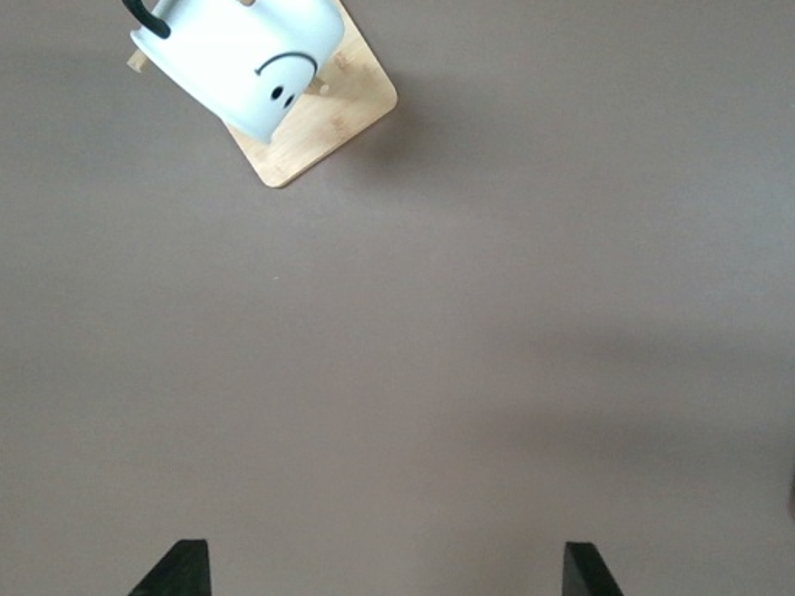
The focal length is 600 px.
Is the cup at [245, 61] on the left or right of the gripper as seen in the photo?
left
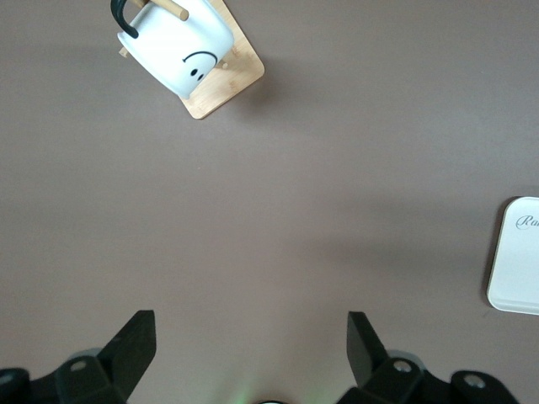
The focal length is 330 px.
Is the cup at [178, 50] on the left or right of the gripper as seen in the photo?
left
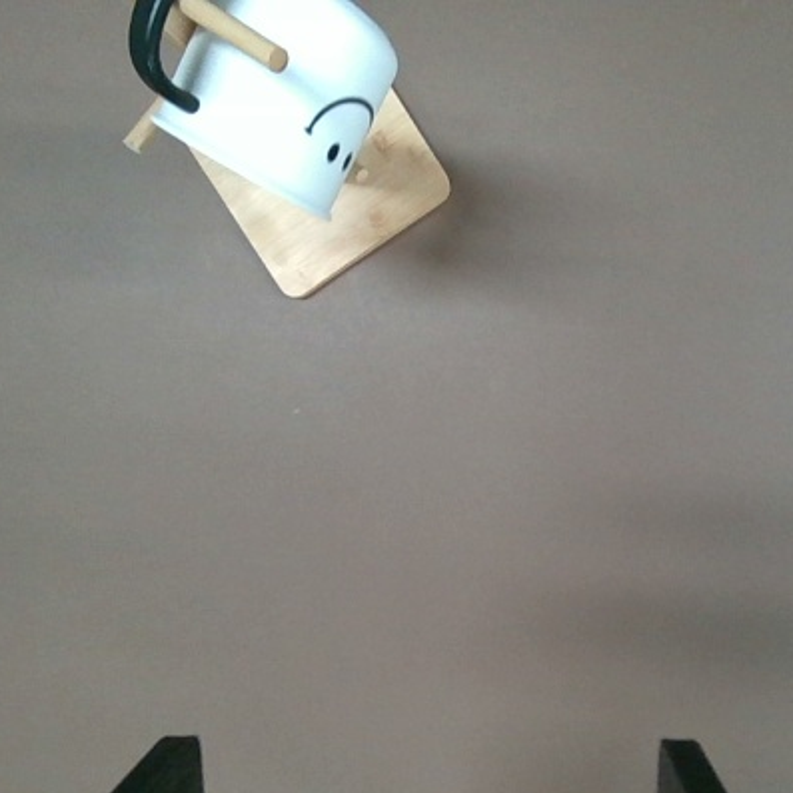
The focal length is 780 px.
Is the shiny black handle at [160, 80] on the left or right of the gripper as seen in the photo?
left
